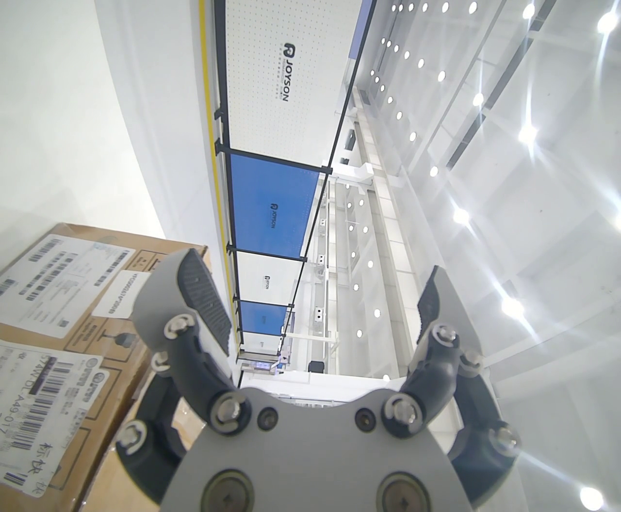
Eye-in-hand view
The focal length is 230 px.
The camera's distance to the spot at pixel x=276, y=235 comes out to 3.05 m.
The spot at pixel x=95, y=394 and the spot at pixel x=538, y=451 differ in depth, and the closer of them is the spot at pixel x=95, y=394.
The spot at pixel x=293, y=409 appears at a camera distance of 0.06 m.
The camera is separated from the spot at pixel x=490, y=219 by 4.59 m.
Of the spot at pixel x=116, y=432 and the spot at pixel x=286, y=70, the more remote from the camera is the spot at pixel x=286, y=70.
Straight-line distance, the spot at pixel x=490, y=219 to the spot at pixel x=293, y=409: 5.78 m.
